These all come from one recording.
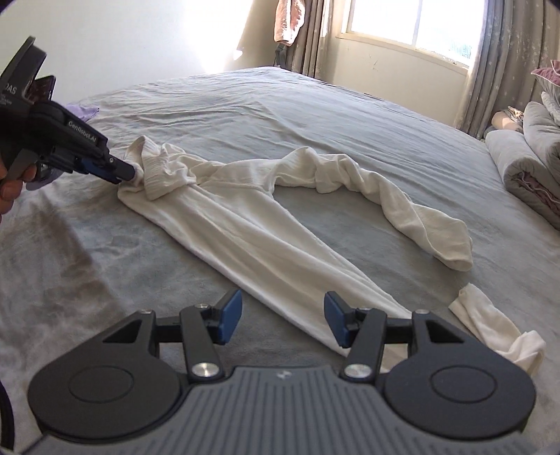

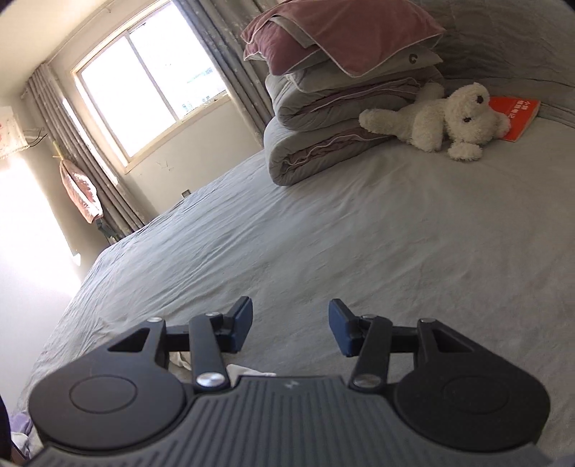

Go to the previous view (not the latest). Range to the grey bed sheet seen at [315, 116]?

63.2 cm.

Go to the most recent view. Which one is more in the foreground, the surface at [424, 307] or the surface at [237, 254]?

The surface at [424, 307].

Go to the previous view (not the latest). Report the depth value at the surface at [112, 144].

37.3 cm.

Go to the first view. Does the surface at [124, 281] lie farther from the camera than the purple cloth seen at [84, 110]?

No.

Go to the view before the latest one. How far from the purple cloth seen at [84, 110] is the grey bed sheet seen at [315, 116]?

65.4 cm.

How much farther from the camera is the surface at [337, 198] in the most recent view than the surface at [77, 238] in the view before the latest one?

33.0 cm.

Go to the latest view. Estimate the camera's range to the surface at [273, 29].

47.2 cm.

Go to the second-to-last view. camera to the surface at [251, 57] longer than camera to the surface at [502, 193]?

Yes.

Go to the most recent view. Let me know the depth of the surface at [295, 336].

30.9 cm.

